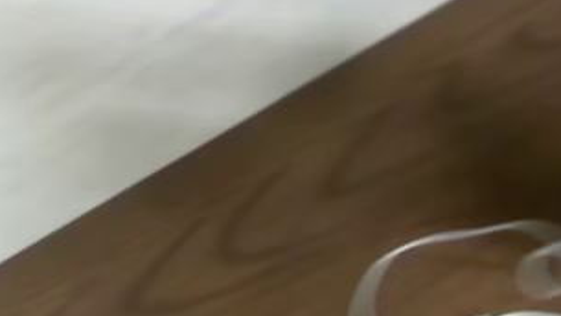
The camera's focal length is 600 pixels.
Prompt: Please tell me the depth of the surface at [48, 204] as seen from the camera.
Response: 50.6 centimeters

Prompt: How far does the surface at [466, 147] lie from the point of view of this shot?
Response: 52.8 centimeters

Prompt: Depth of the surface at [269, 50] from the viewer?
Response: 51.8 centimeters

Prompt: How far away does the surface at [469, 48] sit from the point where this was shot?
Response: 58.1 centimeters

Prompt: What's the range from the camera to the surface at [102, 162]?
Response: 50.4 centimeters

